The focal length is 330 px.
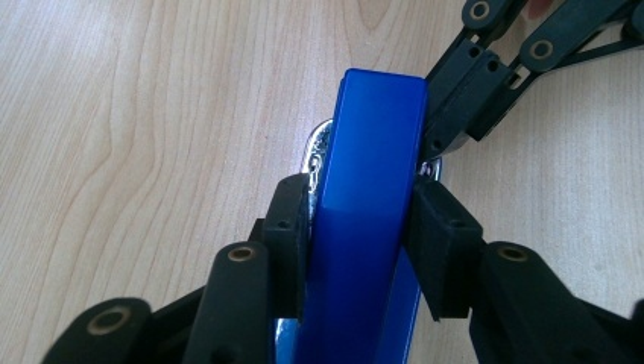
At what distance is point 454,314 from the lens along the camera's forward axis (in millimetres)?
71

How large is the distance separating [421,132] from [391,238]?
0.026 m

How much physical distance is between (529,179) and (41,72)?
0.248 m

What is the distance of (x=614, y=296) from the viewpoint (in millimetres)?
125

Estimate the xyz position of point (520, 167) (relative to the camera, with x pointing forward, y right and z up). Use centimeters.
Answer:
(13.9, 8.4, 0.6)

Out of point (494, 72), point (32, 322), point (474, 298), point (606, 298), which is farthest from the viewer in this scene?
point (32, 322)

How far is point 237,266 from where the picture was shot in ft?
0.208

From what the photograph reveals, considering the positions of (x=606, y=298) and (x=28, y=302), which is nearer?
(x=606, y=298)

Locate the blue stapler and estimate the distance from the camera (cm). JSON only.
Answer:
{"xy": [365, 228], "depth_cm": 7.7}

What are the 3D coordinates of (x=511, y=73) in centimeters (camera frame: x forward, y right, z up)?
(9.2, 5.3, 3.1)

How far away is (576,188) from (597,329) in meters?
0.111

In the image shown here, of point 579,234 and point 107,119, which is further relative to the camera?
point 107,119

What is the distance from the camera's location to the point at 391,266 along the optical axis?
7.8 cm

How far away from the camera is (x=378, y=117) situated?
0.078 m

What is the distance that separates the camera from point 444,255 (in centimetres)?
6.8

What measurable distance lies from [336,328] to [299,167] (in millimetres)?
83

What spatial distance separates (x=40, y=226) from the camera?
0.156m

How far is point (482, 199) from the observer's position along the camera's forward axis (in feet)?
0.453
